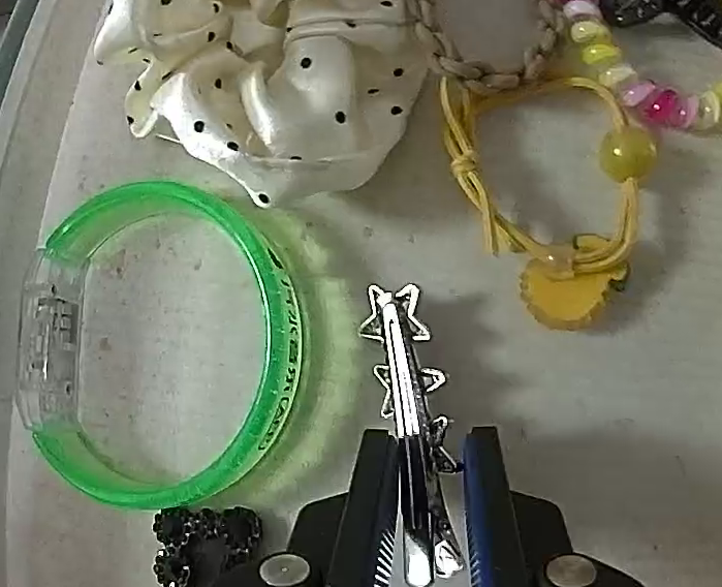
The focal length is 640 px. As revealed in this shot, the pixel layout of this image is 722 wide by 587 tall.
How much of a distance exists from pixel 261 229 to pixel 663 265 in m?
0.095

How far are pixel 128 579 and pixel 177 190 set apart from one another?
97mm

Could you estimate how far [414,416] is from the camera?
0.423ft

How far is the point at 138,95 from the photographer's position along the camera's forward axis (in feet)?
0.447

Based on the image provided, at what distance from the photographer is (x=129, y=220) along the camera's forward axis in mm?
155

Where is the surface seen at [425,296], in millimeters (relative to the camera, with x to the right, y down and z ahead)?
(14, 1, 142)

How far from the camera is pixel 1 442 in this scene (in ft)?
0.491

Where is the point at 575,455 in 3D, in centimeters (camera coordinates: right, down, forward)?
(4.7, 3.6, 13.1)

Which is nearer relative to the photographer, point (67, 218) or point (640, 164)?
point (640, 164)

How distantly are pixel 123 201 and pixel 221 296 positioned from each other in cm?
3.4

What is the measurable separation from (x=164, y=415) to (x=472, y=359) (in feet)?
0.245

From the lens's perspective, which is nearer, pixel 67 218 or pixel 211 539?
pixel 211 539

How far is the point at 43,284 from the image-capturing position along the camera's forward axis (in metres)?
0.153

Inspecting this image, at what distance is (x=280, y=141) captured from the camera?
5.01 inches

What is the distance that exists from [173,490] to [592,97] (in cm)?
13.5

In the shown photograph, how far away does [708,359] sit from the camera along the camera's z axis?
130 millimetres

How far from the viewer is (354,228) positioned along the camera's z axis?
0.147m

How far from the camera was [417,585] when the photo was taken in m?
0.128

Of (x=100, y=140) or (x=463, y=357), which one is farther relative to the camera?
(x=100, y=140)

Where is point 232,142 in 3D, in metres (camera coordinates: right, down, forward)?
(-0.027, -0.031, 0.126)

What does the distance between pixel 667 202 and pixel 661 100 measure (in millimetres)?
25
